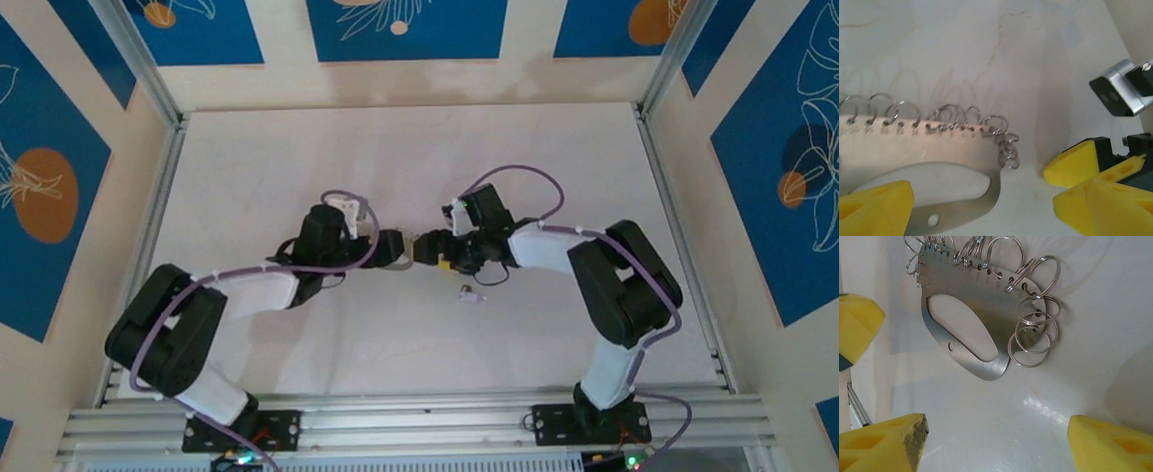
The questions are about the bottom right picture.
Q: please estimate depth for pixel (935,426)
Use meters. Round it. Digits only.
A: 0.21
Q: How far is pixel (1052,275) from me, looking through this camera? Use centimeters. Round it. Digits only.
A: 10
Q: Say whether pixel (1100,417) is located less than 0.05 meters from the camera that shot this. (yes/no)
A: no
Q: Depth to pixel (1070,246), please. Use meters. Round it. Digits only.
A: 0.09
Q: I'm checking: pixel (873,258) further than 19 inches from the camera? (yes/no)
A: no
